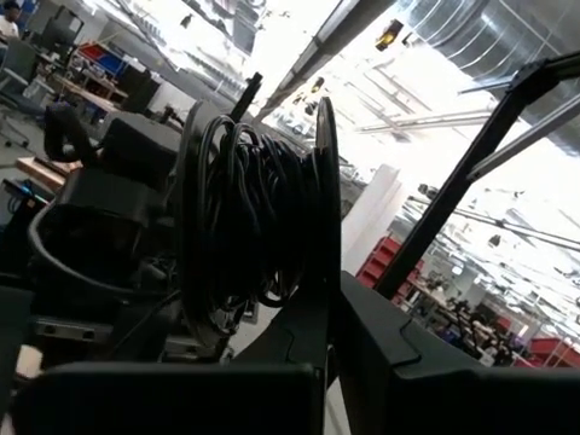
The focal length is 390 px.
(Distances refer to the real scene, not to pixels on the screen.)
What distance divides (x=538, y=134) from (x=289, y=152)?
657 mm

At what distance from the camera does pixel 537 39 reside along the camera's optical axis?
2.311 m

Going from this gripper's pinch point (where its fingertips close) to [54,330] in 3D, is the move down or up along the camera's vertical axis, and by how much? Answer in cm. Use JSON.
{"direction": "down", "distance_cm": 4.0}

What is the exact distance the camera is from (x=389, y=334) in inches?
2.68

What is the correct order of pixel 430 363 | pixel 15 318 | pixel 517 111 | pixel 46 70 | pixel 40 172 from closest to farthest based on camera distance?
pixel 430 363
pixel 15 318
pixel 517 111
pixel 40 172
pixel 46 70

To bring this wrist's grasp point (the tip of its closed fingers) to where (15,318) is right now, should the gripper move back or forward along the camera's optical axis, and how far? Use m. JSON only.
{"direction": "forward", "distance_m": 0.079}

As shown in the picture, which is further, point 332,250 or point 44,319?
point 44,319

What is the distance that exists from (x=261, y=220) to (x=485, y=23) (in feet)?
8.966

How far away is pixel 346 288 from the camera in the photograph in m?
0.091

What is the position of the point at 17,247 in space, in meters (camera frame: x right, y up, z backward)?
(-1.589, -0.173, -2.262)

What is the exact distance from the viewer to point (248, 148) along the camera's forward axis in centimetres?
11.1

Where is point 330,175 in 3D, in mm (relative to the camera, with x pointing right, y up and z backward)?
(11, 11, -107)

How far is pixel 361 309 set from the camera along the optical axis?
3.09 inches

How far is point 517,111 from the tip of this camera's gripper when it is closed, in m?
0.752

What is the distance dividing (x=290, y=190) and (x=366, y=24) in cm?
242.5

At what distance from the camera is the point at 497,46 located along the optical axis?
2.346 metres

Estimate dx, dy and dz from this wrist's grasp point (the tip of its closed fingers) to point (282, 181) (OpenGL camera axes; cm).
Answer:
(-1.2, 3.0, -0.1)

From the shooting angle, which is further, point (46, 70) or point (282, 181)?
point (46, 70)

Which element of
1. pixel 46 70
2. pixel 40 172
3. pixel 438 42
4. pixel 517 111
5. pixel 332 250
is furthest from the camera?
pixel 46 70

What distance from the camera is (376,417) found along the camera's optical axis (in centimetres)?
6.6

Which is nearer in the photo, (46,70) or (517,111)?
(517,111)

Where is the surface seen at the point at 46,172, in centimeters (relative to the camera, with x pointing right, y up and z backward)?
(-127.3, 23.7, -203.4)

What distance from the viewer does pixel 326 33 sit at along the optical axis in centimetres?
260.6

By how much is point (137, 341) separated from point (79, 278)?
4.7cm

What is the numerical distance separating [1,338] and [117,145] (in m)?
0.128

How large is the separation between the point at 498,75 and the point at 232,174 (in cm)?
284.8

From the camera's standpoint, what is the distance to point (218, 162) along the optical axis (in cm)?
10.6
